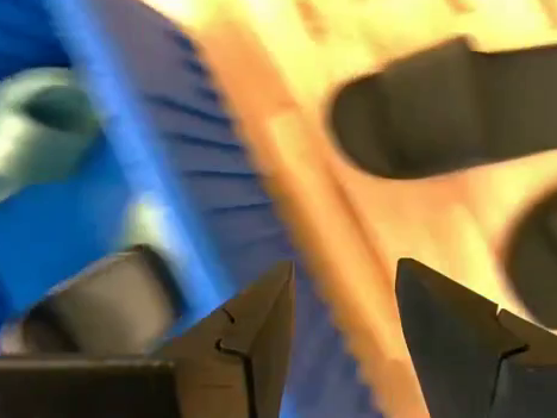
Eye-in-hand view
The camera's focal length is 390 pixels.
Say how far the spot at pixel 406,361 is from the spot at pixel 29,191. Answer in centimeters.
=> Roughly 50.7 cm.
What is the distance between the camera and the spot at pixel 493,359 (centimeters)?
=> 5.7 cm from the camera.
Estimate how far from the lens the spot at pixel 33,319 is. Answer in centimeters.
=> I'd say 40.9 cm.
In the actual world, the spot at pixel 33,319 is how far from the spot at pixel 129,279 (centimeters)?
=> 10.9 cm
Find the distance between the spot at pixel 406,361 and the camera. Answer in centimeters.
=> Around 37.0 cm.
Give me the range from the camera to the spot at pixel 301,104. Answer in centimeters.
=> Close to 40.2 cm.
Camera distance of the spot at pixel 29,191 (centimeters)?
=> It's 53.1 cm away.
